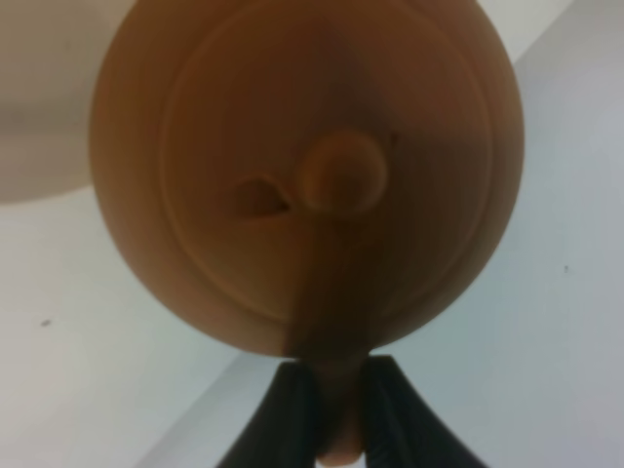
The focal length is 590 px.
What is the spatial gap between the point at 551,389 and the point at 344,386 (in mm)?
341

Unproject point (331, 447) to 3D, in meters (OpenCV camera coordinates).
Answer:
(0.003, 0.039, 0.110)

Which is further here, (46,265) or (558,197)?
(558,197)

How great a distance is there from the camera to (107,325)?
12.74 inches

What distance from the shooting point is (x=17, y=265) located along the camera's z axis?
24.2cm

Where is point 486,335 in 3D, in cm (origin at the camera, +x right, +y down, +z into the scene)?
(11.9, 7.0, 41.3)

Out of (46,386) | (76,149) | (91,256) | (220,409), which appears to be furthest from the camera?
(220,409)

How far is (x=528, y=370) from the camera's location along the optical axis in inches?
16.03

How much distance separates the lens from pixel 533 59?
1.184 ft

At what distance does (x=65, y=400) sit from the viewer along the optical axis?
1.227 feet

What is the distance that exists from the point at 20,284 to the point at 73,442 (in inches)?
9.00

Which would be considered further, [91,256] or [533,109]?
[533,109]

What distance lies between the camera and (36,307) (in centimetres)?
27.4

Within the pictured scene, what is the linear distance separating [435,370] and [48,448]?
280 mm

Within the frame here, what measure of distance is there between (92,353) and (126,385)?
7.2 centimetres

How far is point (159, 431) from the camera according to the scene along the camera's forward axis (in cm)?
43.0

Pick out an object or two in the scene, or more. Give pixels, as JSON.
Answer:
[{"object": "knob-lidded brown teapot", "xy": [292, 117]}]

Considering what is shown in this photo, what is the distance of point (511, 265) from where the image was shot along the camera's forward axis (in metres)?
0.40
